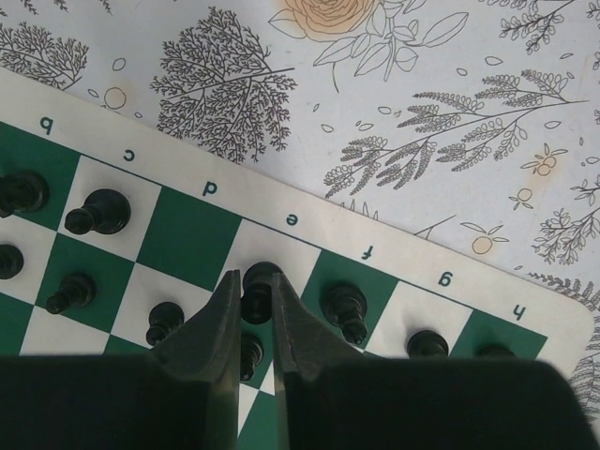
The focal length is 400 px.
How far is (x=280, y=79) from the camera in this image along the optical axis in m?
0.167

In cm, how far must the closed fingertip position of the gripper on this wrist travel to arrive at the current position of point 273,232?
3.3

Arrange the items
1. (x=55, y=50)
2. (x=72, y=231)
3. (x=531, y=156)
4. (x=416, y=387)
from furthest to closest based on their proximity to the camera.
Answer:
1. (x=531, y=156)
2. (x=55, y=50)
3. (x=72, y=231)
4. (x=416, y=387)

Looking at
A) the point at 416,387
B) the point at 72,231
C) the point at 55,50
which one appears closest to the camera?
the point at 416,387

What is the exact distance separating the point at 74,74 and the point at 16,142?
3.9cm

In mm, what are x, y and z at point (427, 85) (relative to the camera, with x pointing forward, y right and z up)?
(172, 52, 58)

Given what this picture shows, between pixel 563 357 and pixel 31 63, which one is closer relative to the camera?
pixel 31 63

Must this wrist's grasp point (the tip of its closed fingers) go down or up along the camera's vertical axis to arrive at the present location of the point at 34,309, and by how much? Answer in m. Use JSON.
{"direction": "down", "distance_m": 0.019}

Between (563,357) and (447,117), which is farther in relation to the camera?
(563,357)

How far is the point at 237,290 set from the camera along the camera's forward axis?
0.393 ft

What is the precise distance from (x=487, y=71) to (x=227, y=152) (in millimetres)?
113

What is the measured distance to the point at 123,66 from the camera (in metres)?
0.162

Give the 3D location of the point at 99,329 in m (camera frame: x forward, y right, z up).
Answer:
(0.178, -0.093, -0.048)

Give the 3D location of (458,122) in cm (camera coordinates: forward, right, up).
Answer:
(17.6, 6.6, 4.3)

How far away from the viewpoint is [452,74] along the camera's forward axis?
172 millimetres

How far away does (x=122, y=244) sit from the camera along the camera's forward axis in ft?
0.566

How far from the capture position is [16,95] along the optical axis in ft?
0.522

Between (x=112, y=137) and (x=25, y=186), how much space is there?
0.134ft

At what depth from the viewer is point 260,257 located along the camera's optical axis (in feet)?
0.584

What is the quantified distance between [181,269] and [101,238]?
0.038 meters

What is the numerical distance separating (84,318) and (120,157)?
0.076 m

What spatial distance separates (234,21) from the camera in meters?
0.162

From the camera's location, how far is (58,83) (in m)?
0.161

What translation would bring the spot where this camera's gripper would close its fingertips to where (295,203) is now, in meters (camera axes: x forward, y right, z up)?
(0.027, 0.013, 0.029)

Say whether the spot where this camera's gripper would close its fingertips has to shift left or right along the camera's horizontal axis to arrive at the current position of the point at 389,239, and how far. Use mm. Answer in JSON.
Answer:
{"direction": "right", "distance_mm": 54}

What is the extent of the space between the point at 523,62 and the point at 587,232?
80 millimetres
